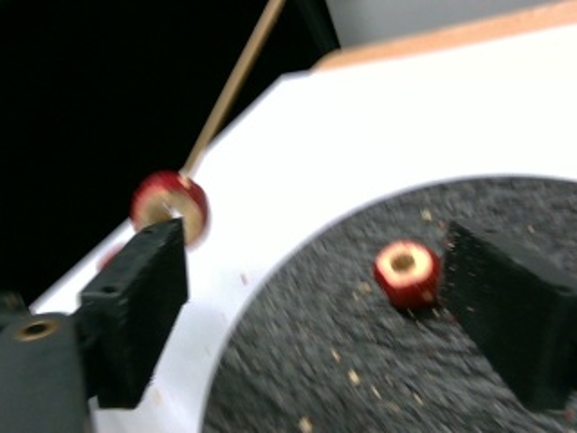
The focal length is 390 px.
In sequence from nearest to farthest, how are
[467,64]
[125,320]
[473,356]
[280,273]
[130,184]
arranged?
[125,320] → [473,356] → [280,273] → [467,64] → [130,184]

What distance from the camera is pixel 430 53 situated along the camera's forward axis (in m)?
0.399

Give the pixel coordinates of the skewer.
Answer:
(235, 82)

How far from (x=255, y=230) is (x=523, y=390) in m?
0.258

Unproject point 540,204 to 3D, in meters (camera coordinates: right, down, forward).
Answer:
(0.112, -0.005, 0.177)

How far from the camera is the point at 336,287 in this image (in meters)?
0.211

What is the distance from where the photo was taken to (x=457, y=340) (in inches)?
6.40

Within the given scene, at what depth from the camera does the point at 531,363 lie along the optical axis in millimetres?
72

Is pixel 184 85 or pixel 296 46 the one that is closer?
pixel 184 85

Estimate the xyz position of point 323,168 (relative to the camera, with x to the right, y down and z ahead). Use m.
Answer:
(0.030, -0.041, 0.336)

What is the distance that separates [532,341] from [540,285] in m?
0.011

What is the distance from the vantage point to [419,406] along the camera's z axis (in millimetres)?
152

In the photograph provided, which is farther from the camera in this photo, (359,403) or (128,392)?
(359,403)

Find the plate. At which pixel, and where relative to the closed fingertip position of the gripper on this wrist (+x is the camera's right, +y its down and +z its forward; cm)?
[402,379], offset (4.1, 6.1, 5.0)

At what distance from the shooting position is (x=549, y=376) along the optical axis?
6.9 cm

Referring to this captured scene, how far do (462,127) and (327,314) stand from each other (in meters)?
0.171

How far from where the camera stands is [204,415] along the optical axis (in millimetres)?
180

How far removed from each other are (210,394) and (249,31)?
4.737 ft

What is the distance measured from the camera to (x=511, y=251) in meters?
0.079
